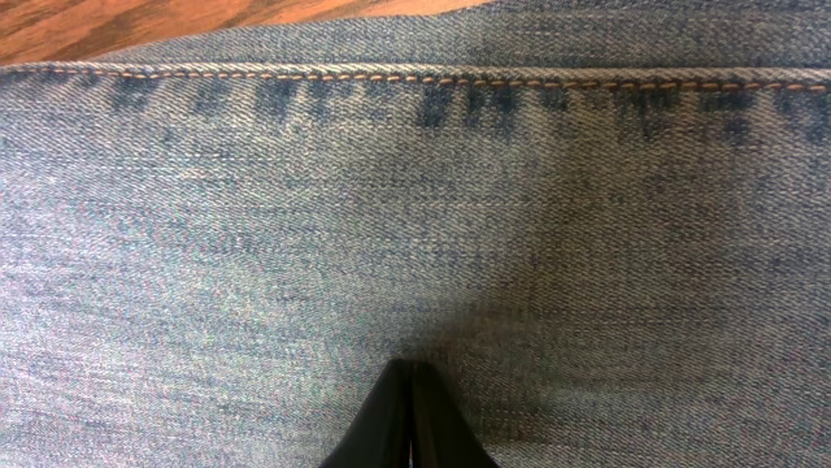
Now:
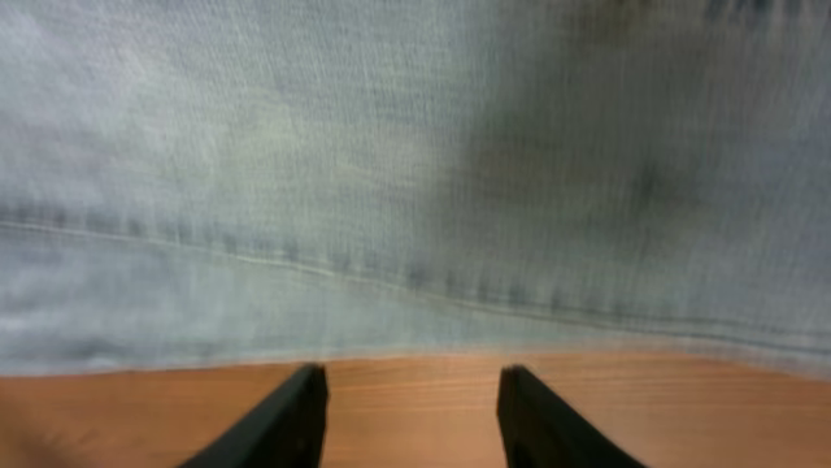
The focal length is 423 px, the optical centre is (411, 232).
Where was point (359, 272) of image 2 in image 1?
out of view
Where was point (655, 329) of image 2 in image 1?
out of view
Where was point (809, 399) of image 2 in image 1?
out of view
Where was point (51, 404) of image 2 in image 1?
out of view
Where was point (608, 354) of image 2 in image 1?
out of view
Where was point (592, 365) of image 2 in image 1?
out of view
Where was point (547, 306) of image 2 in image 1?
out of view
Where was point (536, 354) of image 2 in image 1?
out of view
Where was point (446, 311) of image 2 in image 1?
out of view
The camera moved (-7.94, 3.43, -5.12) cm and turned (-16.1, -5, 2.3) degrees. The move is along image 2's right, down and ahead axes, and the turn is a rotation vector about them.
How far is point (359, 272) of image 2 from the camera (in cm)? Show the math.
Same point in image 1: out of view, so can't triangulate
Depth by eye ≈ 21.9 cm
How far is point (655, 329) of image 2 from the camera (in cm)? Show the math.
Same point in image 1: out of view, so can't triangulate
Depth by eye ≈ 19.0 cm
